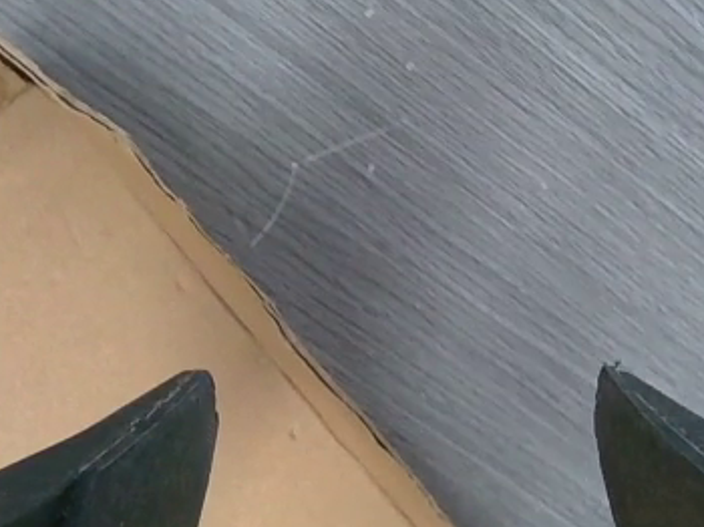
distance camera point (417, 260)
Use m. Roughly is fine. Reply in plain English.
Along the camera's viewing axis, point (417, 260) is 0.25 metres out.
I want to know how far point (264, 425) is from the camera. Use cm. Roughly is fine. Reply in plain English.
Point (264, 425) sits 25 centimetres from the camera.
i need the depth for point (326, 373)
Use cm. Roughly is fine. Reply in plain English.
From the viewpoint of this photo, point (326, 373) is 25 centimetres away.
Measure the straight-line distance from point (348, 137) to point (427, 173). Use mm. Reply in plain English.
The distance of point (348, 137) from point (427, 173) is about 27 millimetres.
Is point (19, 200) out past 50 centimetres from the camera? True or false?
False.
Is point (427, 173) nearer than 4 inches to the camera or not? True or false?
False.
